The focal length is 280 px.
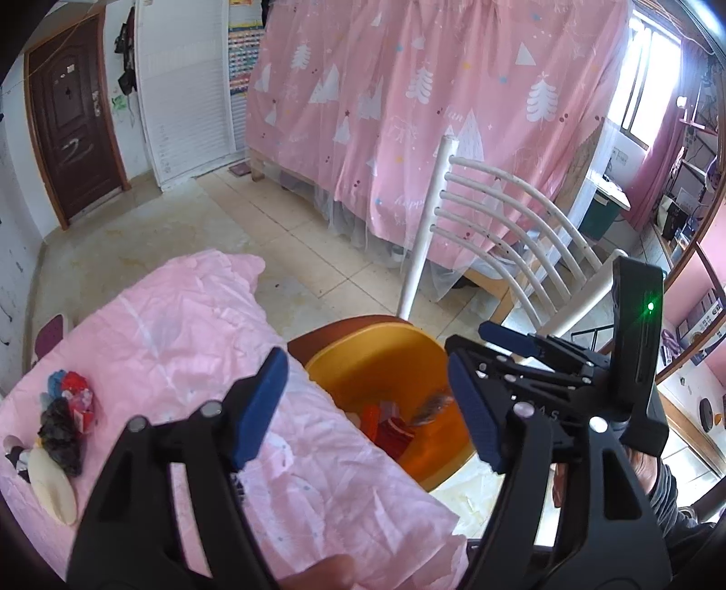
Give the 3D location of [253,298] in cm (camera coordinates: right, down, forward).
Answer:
(-12.6, 1.3, 29.2)

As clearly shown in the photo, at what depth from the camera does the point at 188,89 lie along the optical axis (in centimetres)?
145.3

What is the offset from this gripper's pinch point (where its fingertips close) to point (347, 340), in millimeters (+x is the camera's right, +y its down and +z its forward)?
(-26, 37, 243)

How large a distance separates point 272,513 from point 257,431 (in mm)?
112

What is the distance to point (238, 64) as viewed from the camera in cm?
162.5

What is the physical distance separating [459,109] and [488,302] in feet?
3.00

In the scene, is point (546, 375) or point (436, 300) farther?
point (436, 300)

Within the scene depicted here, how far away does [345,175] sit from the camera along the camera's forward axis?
127.2 cm

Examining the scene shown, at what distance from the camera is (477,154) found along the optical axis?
92.9 centimetres

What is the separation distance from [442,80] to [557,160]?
537 mm

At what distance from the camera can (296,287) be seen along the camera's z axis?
128.5 cm

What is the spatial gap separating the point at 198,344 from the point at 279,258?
1.24 meters

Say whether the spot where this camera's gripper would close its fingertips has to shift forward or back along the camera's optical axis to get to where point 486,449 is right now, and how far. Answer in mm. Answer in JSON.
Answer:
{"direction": "back", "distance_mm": 60}

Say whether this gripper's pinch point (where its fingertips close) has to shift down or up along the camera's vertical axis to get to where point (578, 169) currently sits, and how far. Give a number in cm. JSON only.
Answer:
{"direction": "up", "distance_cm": 38.5}

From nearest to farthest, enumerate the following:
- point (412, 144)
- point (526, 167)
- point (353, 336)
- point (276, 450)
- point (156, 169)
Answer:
point (276, 450) → point (353, 336) → point (526, 167) → point (412, 144) → point (156, 169)

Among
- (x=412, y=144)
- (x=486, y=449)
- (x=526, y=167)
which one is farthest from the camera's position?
(x=412, y=144)

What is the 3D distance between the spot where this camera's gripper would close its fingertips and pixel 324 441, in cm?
9.7

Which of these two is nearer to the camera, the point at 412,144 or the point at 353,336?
the point at 353,336

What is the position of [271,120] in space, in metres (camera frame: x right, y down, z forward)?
(-0.595, -1.037, 1.450)

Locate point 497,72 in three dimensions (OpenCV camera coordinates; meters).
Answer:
(0.477, -0.784, 0.712)

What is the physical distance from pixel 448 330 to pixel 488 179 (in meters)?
0.65

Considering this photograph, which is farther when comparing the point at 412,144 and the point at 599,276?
the point at 412,144

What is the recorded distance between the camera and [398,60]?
0.85 metres

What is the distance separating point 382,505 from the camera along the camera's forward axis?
145 millimetres

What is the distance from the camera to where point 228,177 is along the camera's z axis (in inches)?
78.51

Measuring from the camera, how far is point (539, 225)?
352mm

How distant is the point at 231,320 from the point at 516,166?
991 millimetres
